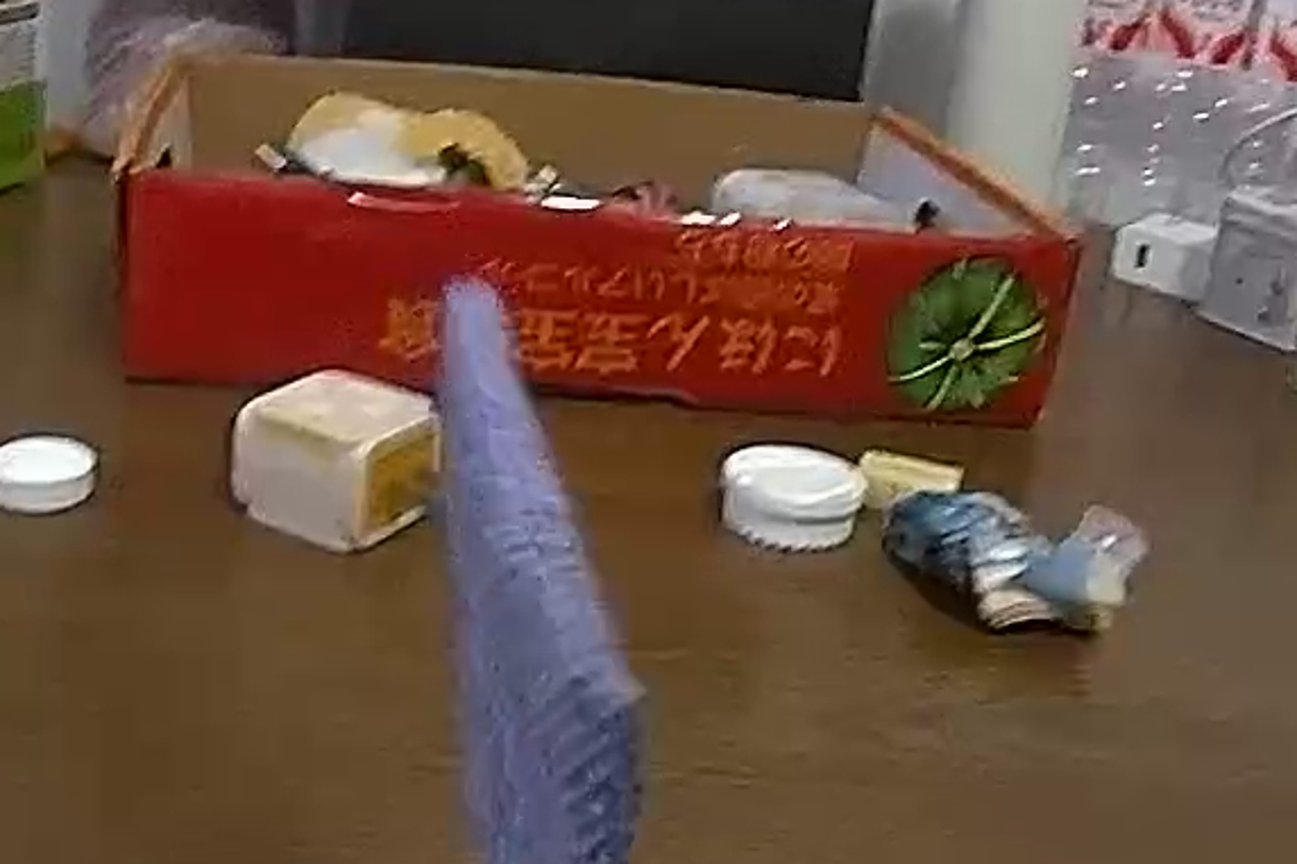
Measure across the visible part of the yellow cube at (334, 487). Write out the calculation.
Physical size ≈ 5.2 cm
Opposite edges: (334, 370), (334, 554)
Size in pixels = 554 - 370 = 184 px
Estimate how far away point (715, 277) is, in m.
0.546
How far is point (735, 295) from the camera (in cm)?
55.1
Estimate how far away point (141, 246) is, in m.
0.511
